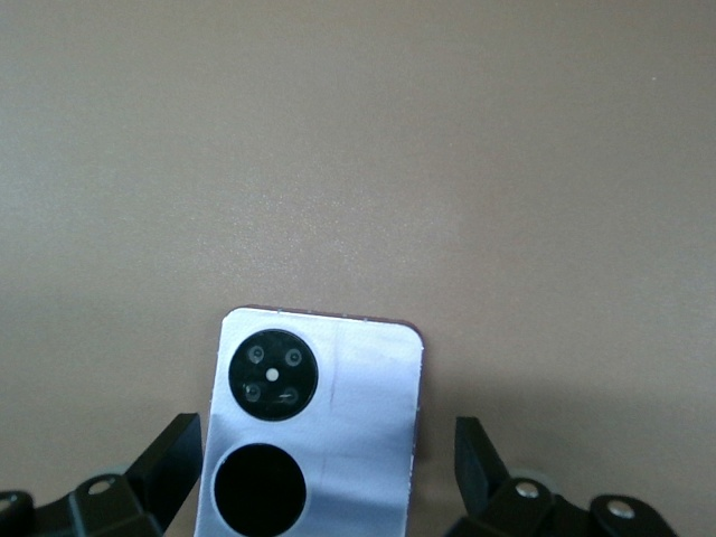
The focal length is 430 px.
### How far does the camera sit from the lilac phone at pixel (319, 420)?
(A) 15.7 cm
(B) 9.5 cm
A

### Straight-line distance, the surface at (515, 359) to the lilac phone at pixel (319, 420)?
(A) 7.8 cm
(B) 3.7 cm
A

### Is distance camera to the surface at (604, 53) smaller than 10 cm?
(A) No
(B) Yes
A

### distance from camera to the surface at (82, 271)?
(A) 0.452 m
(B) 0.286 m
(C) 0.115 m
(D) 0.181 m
D

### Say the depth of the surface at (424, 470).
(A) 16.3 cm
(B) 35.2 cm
A

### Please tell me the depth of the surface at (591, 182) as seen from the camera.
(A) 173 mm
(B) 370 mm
A

